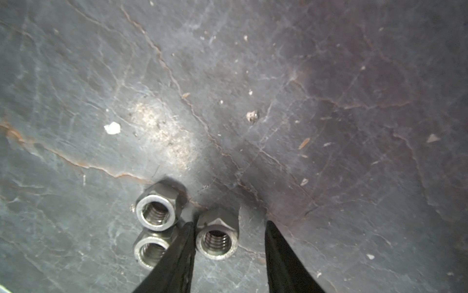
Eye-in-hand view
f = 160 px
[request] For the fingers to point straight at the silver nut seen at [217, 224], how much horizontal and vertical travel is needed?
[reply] 0.2 in left, 0.4 in up
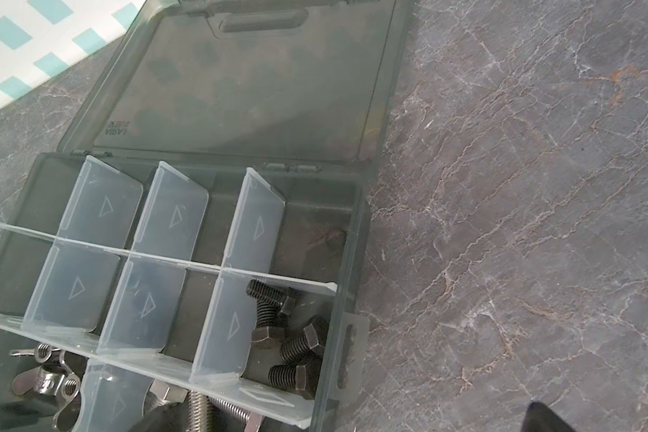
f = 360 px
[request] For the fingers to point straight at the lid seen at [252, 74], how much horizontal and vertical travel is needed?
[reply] 3.5 in left, 2.3 in up
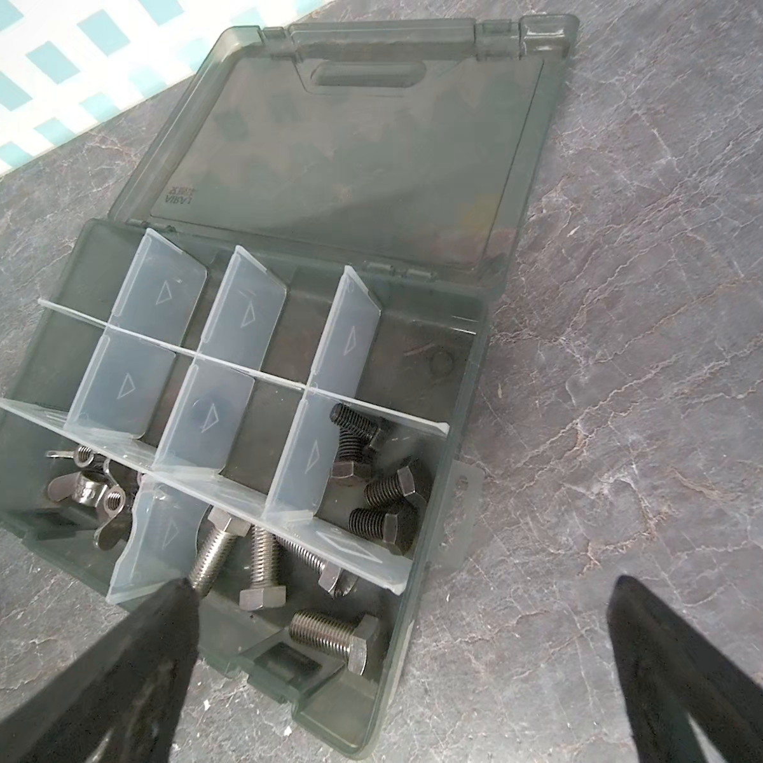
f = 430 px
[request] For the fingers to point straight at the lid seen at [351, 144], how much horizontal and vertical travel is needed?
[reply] 1.3 in left, 3.2 in up
